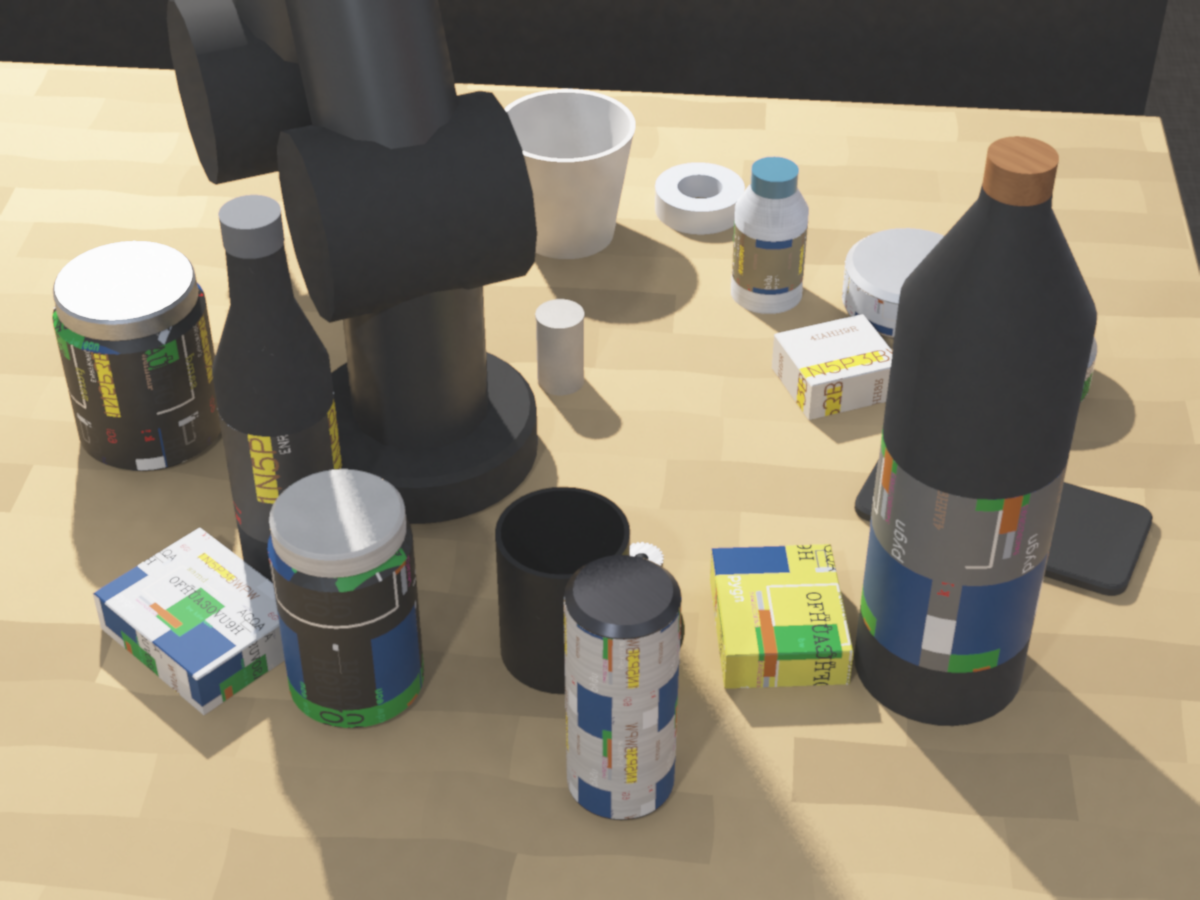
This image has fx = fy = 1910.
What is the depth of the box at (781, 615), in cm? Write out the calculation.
Real span ≈ 6.8 cm
Edge pixels: (715, 618), (844, 613)
Span in pixels = √((844 - 715)² + (618 - 613)²) = 129 px
Depth = focal length · real span / span in pixels = 1910 · 6.8 / 129 = 100.7 cm
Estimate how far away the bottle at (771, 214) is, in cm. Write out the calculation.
Real span ≈ 10.3 cm
Edge pixels: (765, 313), (775, 156)
Span in pixels = √((775 - 765)² + (313 - 156)²) = 157 px
Depth = focal length · real span / span in pixels = 1910 · 10.3 / 157 = 125.3 cm
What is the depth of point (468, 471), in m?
1.072
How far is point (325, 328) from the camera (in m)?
1.231
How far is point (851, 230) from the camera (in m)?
1.317
